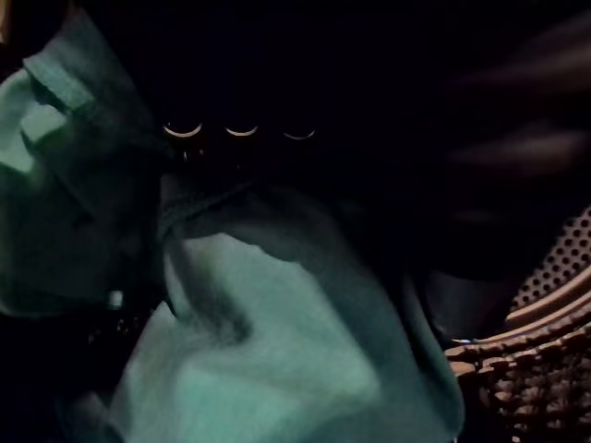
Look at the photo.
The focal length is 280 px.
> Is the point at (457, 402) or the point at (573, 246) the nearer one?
The point at (457, 402)
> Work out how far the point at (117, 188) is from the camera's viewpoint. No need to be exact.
About 4 inches
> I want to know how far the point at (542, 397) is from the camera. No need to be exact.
About 12 inches
